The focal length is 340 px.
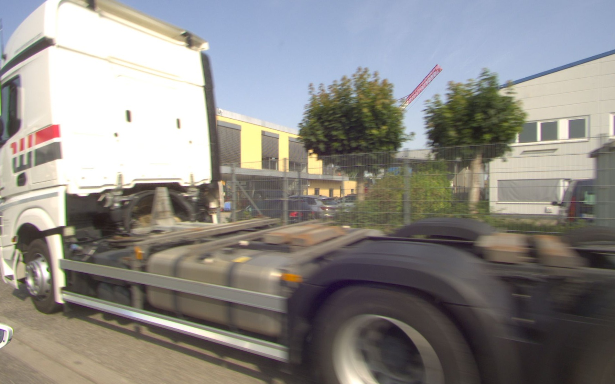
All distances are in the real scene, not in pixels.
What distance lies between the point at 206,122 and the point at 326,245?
3.08 m

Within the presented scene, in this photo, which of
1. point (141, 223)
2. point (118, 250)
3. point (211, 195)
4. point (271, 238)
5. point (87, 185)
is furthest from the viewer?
point (211, 195)

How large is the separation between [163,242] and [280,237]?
1316mm

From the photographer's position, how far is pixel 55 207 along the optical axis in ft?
12.7

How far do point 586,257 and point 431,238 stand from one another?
1.28m

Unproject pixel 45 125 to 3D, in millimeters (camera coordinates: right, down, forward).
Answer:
(-3007, -729, 3921)

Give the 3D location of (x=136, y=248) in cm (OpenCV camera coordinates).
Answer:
(-158, 50, 313)

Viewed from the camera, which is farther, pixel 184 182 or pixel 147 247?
pixel 184 182

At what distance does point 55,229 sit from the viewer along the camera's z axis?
13.0ft

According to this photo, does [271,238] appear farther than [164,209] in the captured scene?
No

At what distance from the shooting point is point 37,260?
429 cm

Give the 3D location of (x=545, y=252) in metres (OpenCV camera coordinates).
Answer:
(1.84, 0.45, 2.59)

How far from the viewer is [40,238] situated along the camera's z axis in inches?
170

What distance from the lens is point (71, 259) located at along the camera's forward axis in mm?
3781

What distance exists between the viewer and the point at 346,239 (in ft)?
11.8

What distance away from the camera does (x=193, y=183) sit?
17.6ft

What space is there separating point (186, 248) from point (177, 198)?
1461 millimetres

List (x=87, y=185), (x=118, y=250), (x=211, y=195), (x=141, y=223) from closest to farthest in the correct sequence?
(x=118, y=250)
(x=87, y=185)
(x=141, y=223)
(x=211, y=195)

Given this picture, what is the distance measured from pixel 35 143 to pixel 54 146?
522 mm

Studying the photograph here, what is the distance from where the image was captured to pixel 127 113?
175 inches

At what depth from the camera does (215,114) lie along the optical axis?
5.77 meters

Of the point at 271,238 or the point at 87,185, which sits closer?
the point at 271,238

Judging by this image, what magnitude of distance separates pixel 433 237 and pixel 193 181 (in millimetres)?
3639
